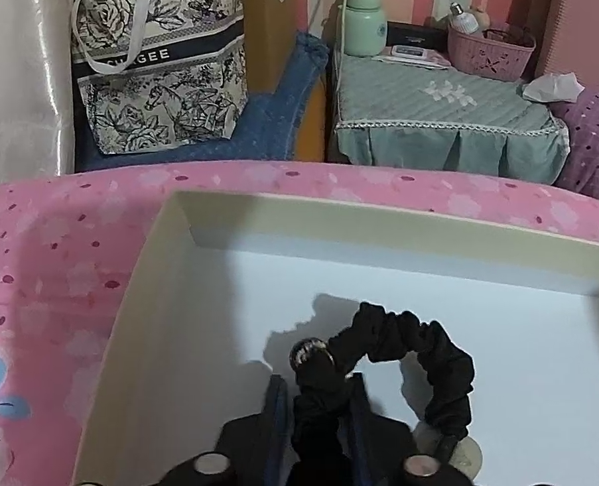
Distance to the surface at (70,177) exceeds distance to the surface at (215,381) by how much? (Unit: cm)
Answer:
Just about 6.7 cm.
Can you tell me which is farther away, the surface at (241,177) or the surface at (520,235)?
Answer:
That's the surface at (241,177).
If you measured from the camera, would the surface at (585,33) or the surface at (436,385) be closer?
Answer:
The surface at (436,385), by the look of it.
